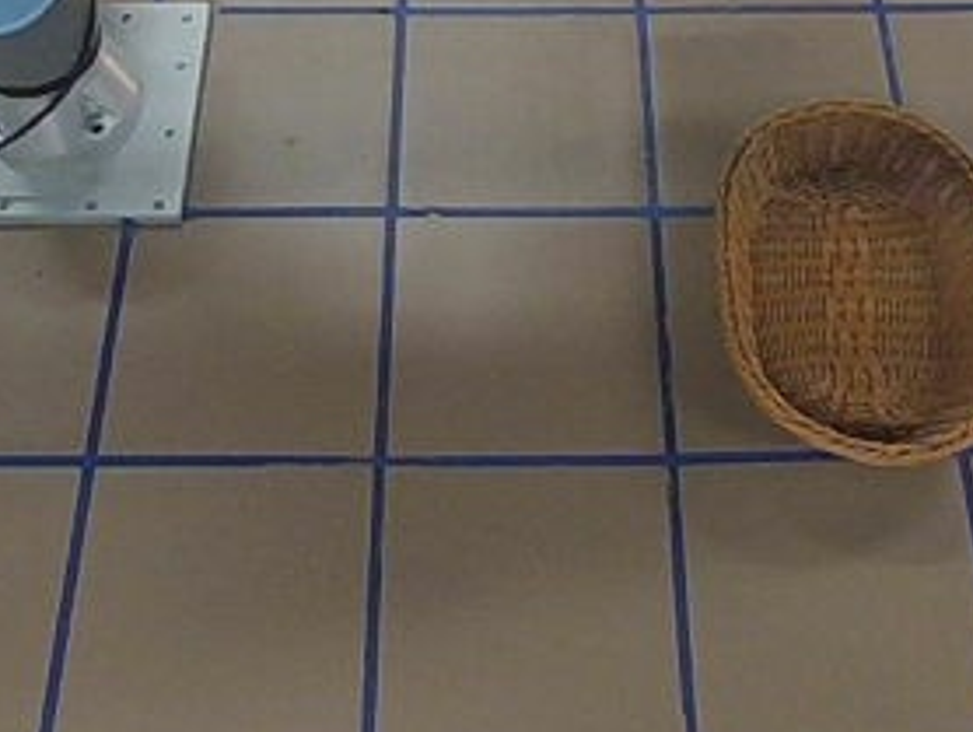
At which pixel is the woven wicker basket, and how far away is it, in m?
(869, 271), 1.129 m
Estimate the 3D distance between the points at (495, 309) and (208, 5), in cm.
45.3
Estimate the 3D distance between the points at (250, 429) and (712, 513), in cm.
38.8
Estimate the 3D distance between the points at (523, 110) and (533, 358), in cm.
26.4
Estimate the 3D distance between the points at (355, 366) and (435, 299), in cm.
9.4
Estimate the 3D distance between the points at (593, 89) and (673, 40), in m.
0.101
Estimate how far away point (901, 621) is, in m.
0.997
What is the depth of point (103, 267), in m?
1.157
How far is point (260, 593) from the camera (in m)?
1.008
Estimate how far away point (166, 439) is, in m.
1.077
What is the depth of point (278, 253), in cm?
116.6
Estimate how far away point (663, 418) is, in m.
1.083
